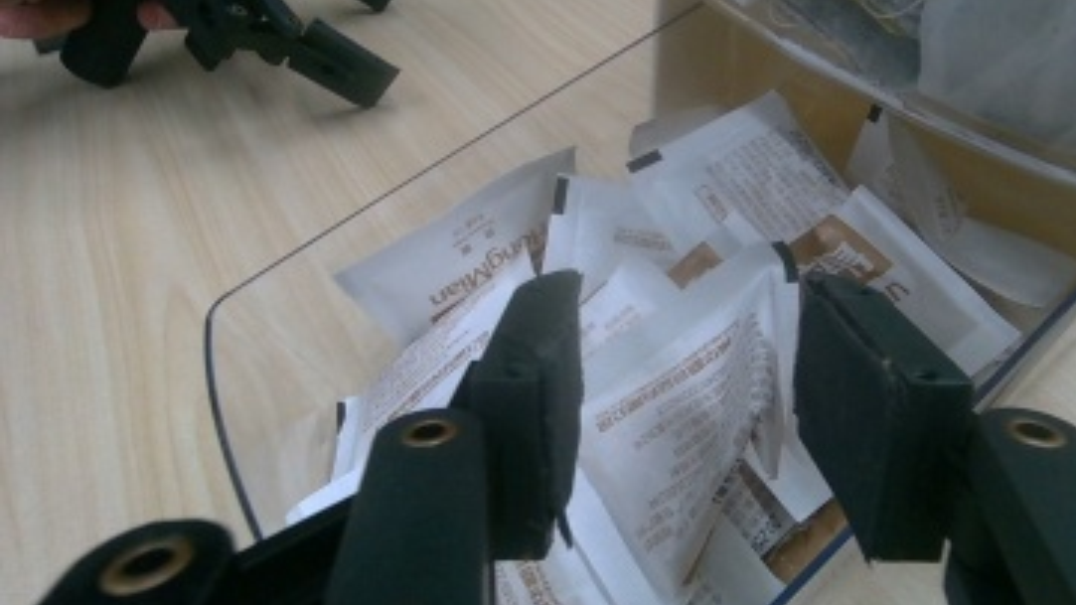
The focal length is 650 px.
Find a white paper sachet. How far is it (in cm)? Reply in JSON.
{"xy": [418, 275], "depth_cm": 16.6}
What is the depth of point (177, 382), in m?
0.20
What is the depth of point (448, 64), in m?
0.32
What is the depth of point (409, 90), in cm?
30.2
